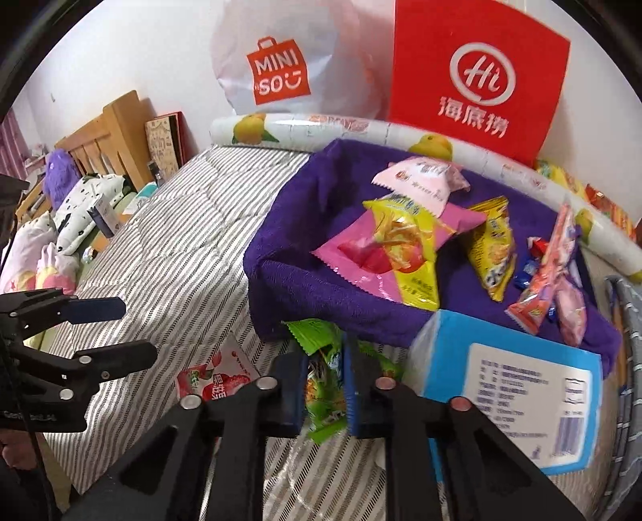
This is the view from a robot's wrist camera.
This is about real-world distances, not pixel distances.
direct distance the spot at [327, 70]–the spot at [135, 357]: 34.4 centimeters
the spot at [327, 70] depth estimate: 23.1 centimeters
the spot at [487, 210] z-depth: 16.3 centimeters
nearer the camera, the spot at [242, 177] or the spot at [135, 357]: the spot at [135, 357]
